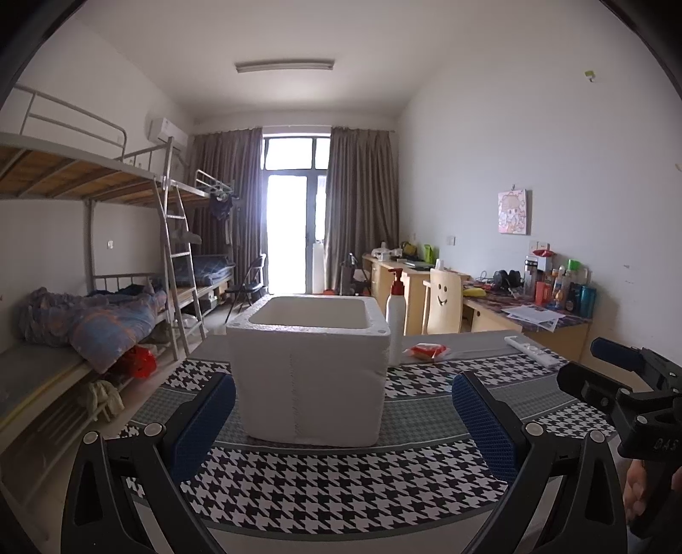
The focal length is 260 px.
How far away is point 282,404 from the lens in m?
0.283

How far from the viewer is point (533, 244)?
4.244ft

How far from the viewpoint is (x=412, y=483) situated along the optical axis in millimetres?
238

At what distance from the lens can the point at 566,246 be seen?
1.024m

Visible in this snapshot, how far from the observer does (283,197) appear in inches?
151.39

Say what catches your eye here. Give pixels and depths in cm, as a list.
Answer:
- foam box [309, 367]: 27.1 cm

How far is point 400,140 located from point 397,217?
49.98 inches

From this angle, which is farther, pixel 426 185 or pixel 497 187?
pixel 426 185

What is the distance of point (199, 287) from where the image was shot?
110.41 inches

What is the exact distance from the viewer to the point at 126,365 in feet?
4.343

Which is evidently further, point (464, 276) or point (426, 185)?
point (426, 185)

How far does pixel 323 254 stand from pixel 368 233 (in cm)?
77.0

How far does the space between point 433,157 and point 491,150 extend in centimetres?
111.1

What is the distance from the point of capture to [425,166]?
9.186 ft

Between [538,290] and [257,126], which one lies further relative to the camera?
[257,126]

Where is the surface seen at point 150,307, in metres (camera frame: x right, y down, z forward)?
(-1.191, 0.066, 1.303)

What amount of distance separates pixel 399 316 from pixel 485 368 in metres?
0.234

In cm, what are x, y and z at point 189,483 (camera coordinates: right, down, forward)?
(-17.7, 21.3, 20.5)
